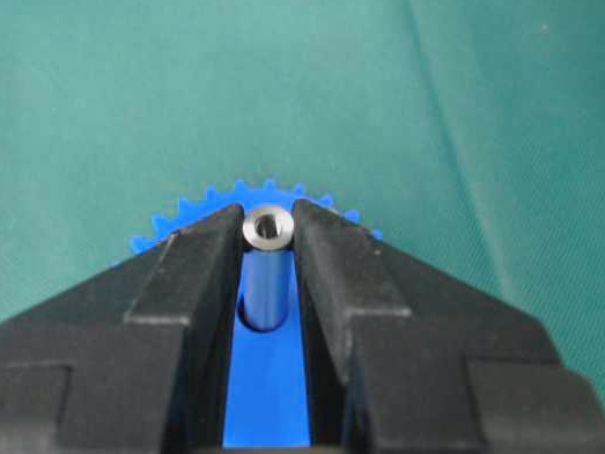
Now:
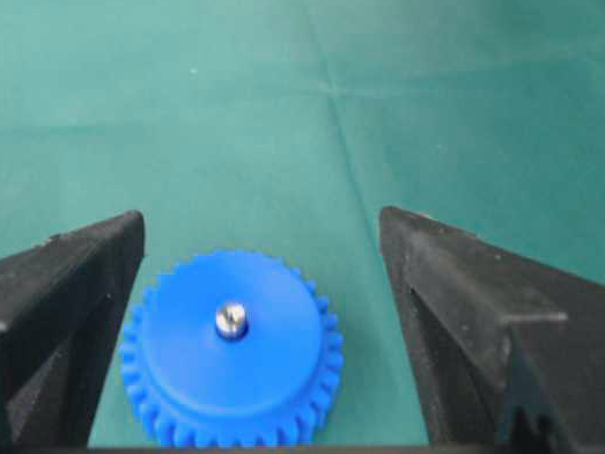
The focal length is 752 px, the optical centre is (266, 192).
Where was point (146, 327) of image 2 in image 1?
hidden
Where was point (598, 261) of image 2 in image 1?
out of view
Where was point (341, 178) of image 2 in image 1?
[410, 70]
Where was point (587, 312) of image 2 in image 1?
on the gripper
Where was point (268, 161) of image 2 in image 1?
[309, 44]
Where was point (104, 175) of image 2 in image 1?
[82, 60]
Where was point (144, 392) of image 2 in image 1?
hidden
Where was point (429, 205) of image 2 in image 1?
[531, 110]
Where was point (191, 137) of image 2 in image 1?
[202, 7]
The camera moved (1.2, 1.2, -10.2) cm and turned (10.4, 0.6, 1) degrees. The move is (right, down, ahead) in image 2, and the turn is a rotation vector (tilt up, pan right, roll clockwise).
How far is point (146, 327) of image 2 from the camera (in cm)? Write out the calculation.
Match in image 1: hidden, so can't triangulate
Estimated depth ≈ 29.7 cm
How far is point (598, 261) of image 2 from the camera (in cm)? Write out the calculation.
Match in image 1: out of view, so can't triangulate
Estimated depth ≈ 36.0 cm
